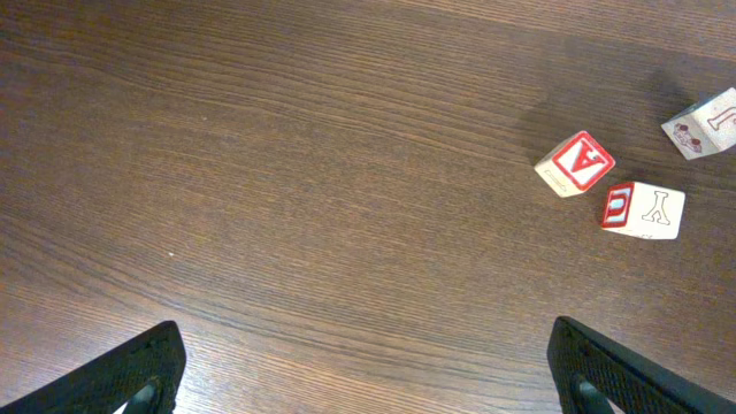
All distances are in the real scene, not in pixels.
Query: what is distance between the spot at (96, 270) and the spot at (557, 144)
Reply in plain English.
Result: 362 mm or so.
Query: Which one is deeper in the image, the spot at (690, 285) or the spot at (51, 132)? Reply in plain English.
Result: The farther one is the spot at (51, 132).
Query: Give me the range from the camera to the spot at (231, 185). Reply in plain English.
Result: Its depth is about 285 mm.
